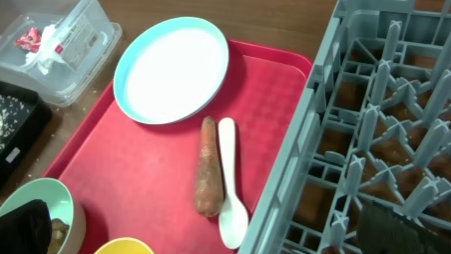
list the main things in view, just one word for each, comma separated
plate, spoon, tray, rack, bowls, container
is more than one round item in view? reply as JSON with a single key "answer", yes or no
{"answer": "yes"}
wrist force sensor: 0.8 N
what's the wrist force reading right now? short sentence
The wrist force sensor reads 0.8 N.
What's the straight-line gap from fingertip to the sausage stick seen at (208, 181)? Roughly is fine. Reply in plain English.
27 centimetres away.
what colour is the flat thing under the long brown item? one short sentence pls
It's red.
